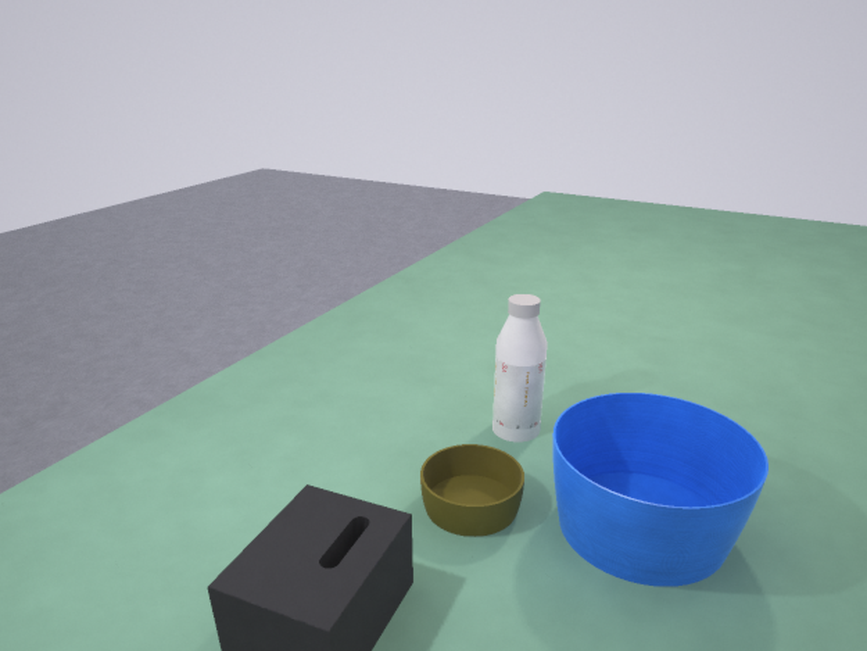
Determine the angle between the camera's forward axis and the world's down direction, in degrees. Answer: 66 degrees
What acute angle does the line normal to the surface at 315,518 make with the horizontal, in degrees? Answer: 90 degrees
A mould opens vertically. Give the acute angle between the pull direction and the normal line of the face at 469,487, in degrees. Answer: 0 degrees
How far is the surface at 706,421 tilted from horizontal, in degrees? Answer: 85 degrees
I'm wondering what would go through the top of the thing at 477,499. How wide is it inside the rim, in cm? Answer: 8.5 cm
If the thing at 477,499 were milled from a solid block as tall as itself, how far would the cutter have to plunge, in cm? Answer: 3.1 cm
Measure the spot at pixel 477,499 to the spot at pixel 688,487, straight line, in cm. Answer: 19.0 cm
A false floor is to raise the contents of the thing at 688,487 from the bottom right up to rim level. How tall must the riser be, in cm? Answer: 7.9 cm
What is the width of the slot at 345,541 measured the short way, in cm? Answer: 1.4 cm
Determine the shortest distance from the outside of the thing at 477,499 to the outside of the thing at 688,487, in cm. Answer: 2.5 cm
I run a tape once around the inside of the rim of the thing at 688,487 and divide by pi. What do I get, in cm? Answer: 15.7 cm
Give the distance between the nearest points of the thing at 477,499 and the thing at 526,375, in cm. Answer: 6.6 cm
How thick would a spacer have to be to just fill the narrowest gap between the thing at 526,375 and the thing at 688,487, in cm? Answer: 7.1 cm
